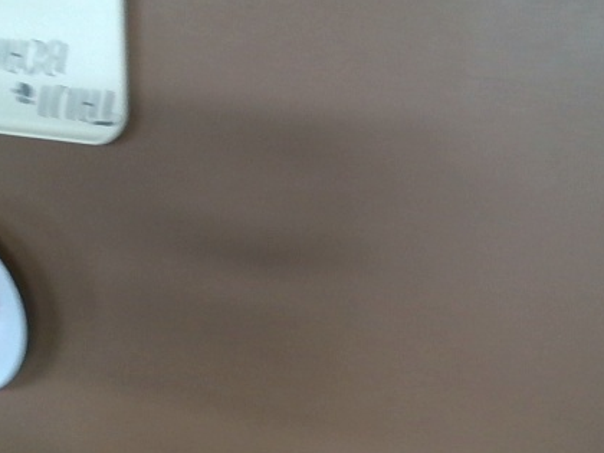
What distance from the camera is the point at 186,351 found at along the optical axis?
0.555 meters

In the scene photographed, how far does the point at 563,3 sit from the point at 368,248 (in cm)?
23.0

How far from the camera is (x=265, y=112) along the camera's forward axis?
0.475m

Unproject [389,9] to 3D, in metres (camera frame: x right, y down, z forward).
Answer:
(0.065, -0.163, 0.433)

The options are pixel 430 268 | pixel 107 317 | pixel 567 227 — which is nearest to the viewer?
pixel 567 227

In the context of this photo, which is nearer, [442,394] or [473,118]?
[473,118]

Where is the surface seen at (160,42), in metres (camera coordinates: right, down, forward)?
(-0.120, -0.155, 0.481)

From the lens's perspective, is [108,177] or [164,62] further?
[108,177]

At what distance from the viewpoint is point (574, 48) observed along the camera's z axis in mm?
410

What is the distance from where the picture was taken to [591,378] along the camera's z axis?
46.7 cm

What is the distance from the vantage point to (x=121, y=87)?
1.628ft

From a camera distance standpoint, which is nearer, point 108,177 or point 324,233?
point 324,233

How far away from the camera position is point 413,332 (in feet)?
1.619

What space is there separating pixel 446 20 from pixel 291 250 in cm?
22.3

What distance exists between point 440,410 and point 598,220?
215mm

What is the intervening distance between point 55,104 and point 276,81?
212 mm

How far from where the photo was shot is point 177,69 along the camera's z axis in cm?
48.3

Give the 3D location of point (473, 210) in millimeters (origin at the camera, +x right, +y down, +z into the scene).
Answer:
(139, -12, 455)

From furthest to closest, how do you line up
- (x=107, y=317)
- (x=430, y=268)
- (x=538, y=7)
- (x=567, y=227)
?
(x=107, y=317) → (x=430, y=268) → (x=567, y=227) → (x=538, y=7)

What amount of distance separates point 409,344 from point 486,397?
0.279 ft

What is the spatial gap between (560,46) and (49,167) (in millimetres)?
452

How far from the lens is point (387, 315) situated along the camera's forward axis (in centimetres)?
49.5

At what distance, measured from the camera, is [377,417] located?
1.719 feet
